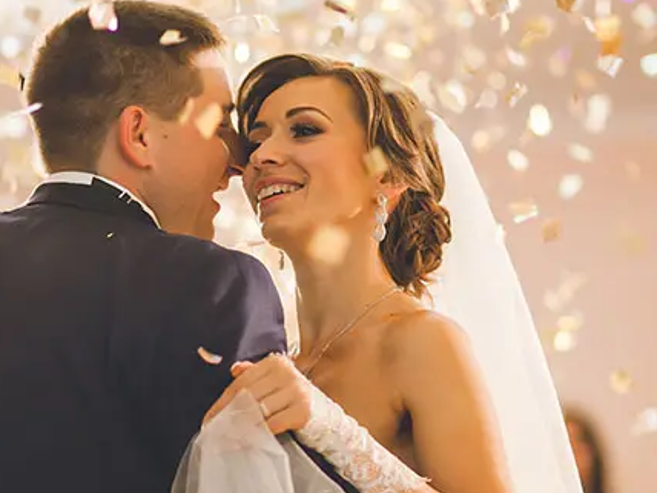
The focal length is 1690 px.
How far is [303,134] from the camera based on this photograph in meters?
2.65

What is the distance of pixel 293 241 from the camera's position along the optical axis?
2.64 m

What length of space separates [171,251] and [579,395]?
21.3 ft

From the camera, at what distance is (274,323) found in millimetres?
2069

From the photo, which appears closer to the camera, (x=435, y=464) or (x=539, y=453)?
(x=435, y=464)

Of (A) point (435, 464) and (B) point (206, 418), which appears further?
(A) point (435, 464)

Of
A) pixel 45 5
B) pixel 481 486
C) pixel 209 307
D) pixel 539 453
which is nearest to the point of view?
pixel 209 307

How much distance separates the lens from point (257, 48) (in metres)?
5.71

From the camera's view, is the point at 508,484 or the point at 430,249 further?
the point at 430,249

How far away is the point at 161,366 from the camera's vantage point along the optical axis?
199 cm

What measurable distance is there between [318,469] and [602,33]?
1630 mm

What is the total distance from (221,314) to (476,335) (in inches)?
41.4

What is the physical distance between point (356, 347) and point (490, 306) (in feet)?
1.46

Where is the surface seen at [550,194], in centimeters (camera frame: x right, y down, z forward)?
(110, -26, 838)

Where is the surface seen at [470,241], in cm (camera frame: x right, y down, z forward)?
(25, -1, 300)

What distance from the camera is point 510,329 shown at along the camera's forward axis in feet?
9.69

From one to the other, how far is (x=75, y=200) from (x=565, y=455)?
113 centimetres

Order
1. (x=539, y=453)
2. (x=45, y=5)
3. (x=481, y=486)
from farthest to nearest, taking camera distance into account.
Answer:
1. (x=45, y=5)
2. (x=539, y=453)
3. (x=481, y=486)

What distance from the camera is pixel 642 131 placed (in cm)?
834

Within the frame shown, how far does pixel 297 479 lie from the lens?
7.13ft

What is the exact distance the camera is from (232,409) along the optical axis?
198 centimetres

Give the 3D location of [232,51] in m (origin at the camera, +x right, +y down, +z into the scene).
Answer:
(-0.24, -0.49, 4.24)

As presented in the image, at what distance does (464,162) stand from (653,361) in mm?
5372
